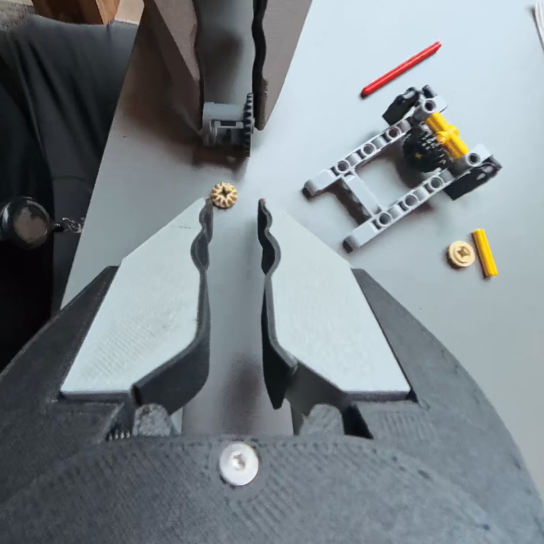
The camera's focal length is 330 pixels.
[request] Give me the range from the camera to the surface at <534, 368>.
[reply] Roughly 6.9 inches
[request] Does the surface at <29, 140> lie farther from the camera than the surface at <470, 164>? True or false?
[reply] True
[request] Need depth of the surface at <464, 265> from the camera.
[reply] Roughly 6.8 inches
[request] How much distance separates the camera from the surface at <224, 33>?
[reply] Roughly 6.8 inches
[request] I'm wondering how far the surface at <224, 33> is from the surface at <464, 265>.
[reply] Roughly 6.9 inches
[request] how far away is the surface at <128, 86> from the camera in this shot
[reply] Roughly 6.1 inches
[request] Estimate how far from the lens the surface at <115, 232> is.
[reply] Roughly 5.7 inches
